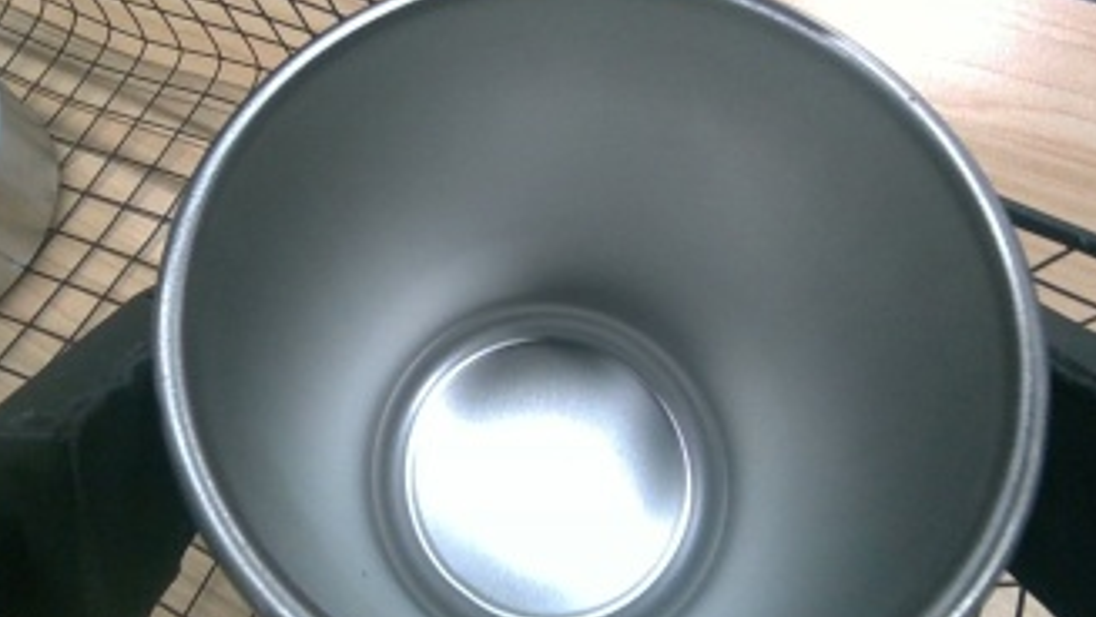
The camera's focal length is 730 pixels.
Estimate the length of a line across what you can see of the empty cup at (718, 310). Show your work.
Physical span: about 8.0 cm
Opposite edges: (159, 310), (1037, 310)
Span in pixels = 1037 - 159 = 878 px
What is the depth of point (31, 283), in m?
0.189
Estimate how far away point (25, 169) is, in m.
0.184
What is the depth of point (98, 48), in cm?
22.5
